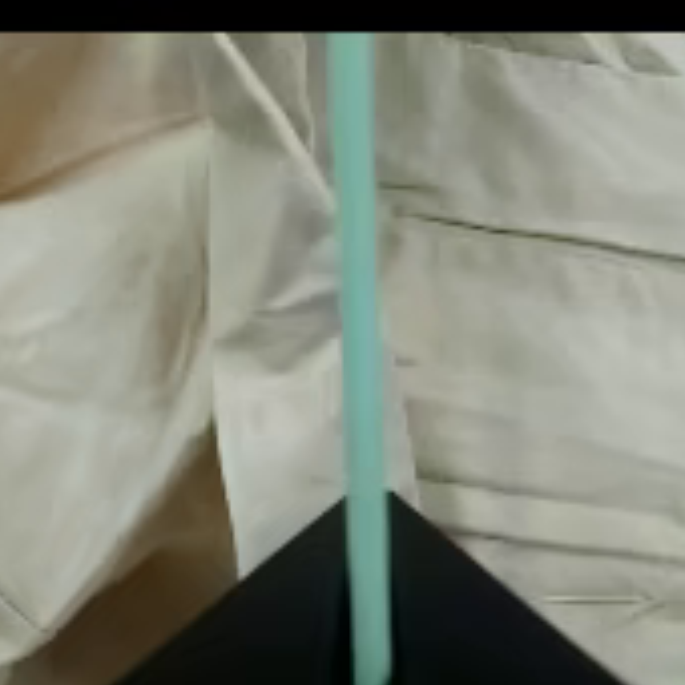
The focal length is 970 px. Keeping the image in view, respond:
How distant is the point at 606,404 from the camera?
35.9cm

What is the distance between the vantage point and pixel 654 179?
1.302 ft

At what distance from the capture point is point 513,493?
1.129 ft

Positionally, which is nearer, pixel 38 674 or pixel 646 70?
pixel 38 674

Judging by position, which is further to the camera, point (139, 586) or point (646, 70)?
point (646, 70)

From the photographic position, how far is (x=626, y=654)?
12.92 inches

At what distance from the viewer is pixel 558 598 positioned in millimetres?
333

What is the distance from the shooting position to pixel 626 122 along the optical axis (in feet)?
1.332

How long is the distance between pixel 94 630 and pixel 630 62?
0.313m

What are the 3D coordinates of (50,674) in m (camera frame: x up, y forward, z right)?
(-0.102, 0.292, -0.089)

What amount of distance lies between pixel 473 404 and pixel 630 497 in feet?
0.215

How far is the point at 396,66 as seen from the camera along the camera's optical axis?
39.9 centimetres

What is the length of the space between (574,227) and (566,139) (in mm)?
41

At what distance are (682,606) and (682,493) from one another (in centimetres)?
4.1

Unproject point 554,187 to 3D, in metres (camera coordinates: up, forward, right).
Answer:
(0.062, 0.390, 0.085)

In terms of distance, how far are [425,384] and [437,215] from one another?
0.070 metres

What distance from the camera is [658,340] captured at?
37.0 centimetres

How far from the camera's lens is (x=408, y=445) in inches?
13.25

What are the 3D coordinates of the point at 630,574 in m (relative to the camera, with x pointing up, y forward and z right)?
(-0.082, 0.338, 0.102)

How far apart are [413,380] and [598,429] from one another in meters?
0.071
